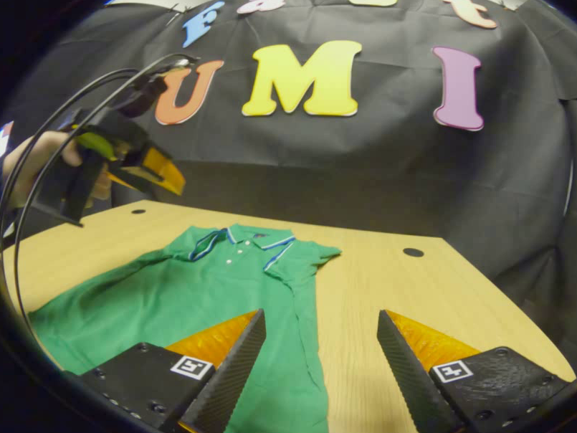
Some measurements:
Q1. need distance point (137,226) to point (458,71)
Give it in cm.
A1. Approx. 103.9 centimeters.

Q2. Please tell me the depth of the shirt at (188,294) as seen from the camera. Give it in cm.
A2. Approx. 30.7 centimeters.

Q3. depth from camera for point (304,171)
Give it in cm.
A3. Approx. 60.7 centimeters.

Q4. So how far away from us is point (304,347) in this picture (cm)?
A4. Approx. 22.0 centimeters.

